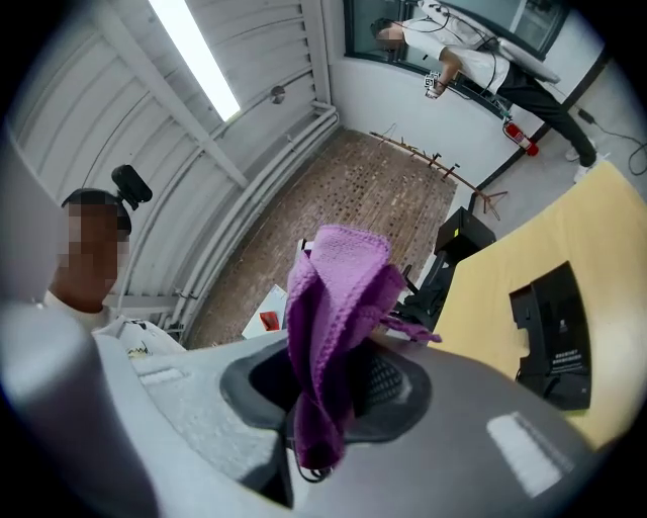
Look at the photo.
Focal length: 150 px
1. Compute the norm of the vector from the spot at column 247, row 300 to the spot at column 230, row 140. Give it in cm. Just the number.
193.6
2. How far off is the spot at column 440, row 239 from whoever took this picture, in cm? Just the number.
135.5
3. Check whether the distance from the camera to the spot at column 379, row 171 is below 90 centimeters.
Nope.
